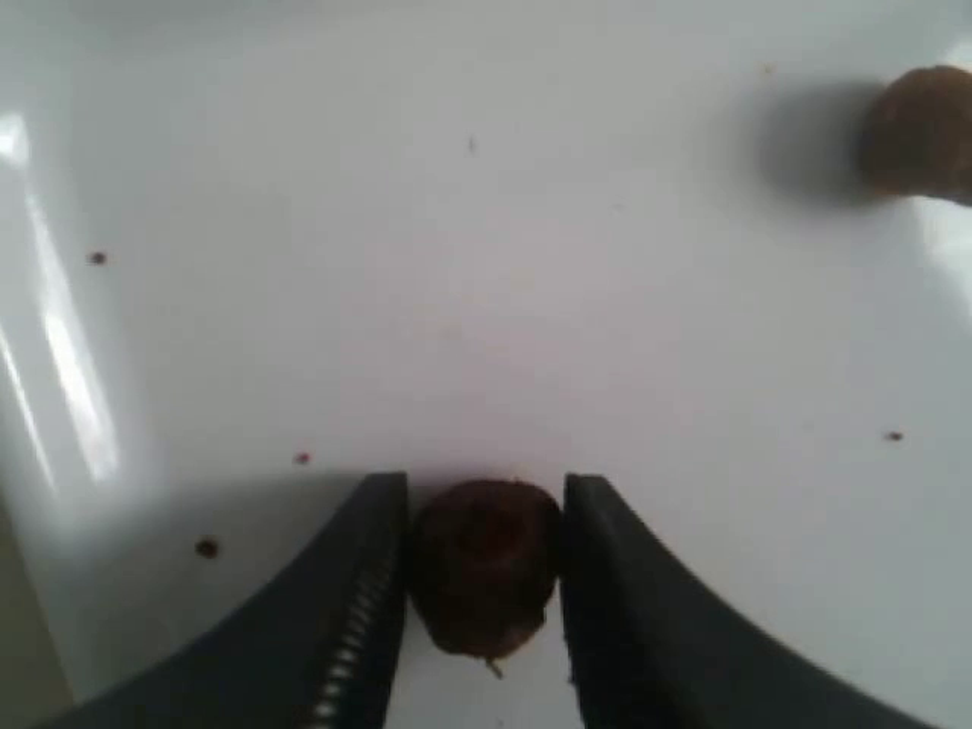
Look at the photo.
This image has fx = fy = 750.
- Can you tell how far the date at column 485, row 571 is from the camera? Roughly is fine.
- about 10 cm
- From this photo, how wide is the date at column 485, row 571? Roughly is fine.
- about 2 cm
